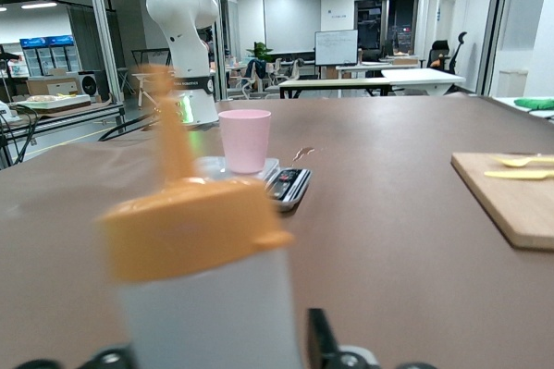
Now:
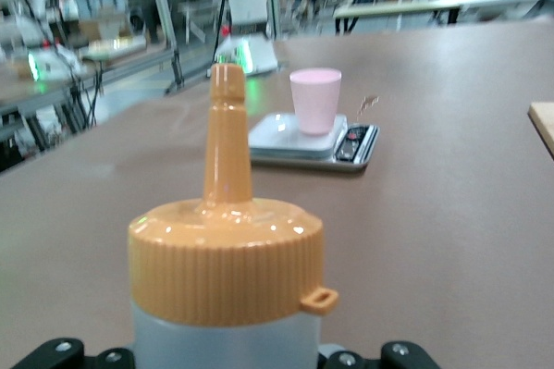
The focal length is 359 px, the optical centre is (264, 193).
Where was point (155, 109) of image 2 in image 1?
[84, 153]
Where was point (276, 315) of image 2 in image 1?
moved
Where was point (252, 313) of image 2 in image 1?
moved
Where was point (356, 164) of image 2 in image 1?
[285, 201]
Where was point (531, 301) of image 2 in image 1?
[467, 336]
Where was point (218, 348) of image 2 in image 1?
moved
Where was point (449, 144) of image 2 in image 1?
[380, 187]
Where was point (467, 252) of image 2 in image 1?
[399, 287]
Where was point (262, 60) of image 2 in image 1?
[203, 112]
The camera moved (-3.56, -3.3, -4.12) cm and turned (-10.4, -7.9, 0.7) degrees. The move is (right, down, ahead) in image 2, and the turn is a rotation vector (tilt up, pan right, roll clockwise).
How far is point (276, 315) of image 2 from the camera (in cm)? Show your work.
In image 1: it moved, so can't triangulate
Estimated depth ~ 8.3 cm
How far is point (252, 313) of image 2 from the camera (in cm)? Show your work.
In image 1: it moved, so can't triangulate
Estimated depth ~ 8.0 cm
